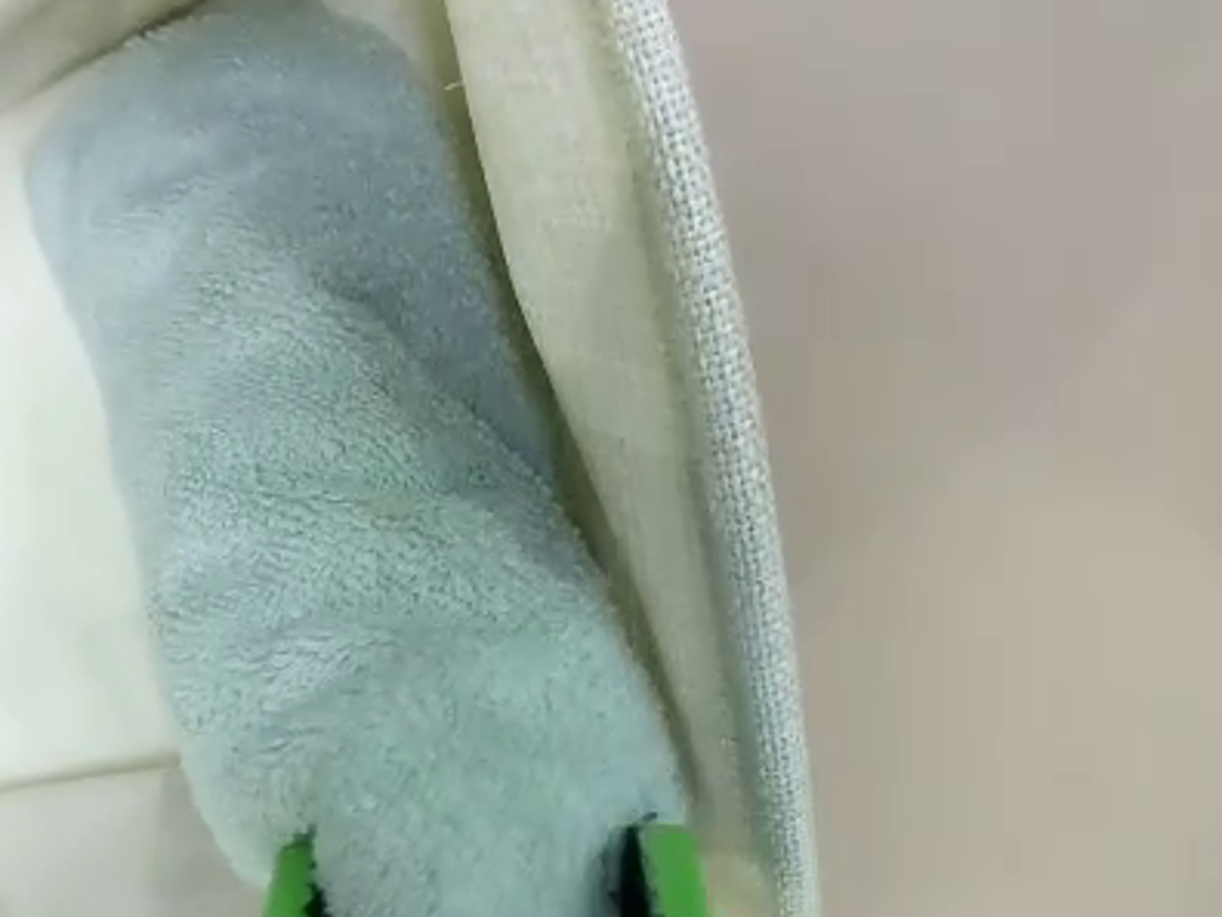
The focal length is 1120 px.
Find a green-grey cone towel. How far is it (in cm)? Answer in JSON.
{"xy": [340, 529], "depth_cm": 15.7}
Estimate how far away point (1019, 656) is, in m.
0.303
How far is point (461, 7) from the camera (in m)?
0.135
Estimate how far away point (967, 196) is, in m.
0.244
